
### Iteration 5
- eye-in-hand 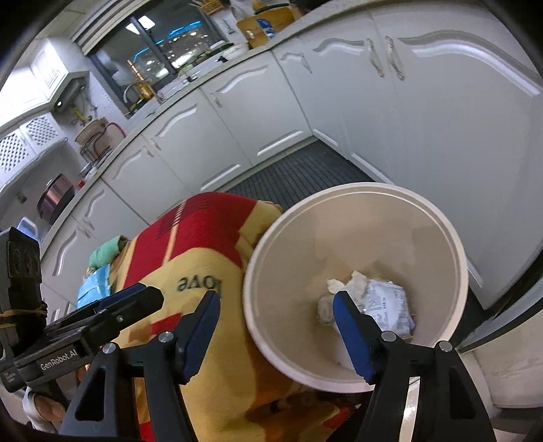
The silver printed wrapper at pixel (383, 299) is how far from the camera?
31.8 centimetres.

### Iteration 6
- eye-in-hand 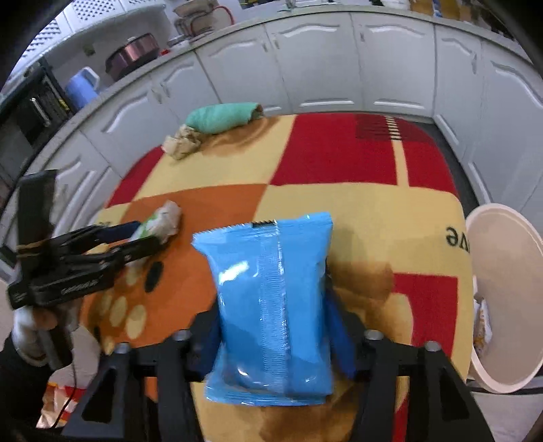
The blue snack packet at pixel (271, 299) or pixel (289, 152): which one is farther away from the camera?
Pixel (289, 152).
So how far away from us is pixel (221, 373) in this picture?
9.0 centimetres.

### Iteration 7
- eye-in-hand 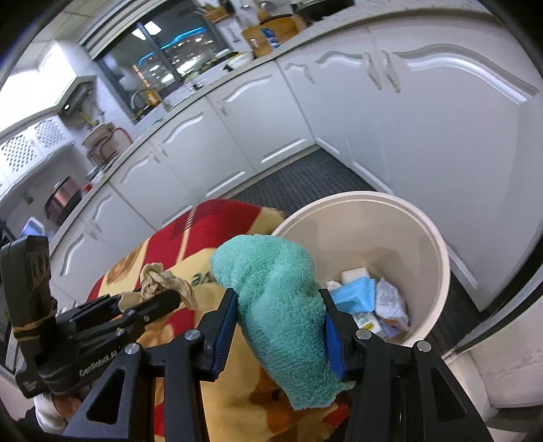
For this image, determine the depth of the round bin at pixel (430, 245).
21.4 centimetres.
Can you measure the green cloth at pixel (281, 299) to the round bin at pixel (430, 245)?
22.9 centimetres.
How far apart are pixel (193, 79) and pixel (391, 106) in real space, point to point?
156.7 centimetres.
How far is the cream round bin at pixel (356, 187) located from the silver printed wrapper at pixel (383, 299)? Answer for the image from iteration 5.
19.6 centimetres.
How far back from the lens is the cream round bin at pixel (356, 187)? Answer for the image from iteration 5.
27.8 centimetres.
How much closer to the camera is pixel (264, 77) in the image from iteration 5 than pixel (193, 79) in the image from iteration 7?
27.5 centimetres.
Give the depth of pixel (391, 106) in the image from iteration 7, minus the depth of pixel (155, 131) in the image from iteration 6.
-35.4 centimetres.
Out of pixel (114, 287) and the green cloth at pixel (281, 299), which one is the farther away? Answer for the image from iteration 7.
Pixel (114, 287).
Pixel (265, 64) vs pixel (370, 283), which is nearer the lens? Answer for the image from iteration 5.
Pixel (370, 283).
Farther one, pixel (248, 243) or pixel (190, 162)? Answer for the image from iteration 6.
Pixel (190, 162).
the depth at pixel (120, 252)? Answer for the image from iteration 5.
39.2 centimetres.
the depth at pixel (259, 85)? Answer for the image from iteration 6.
102.0 centimetres.
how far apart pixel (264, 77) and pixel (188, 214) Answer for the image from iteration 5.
110.7 centimetres.
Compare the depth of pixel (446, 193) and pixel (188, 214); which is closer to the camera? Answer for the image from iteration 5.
Pixel (188, 214).
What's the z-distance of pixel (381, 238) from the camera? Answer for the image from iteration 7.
33.5 centimetres.
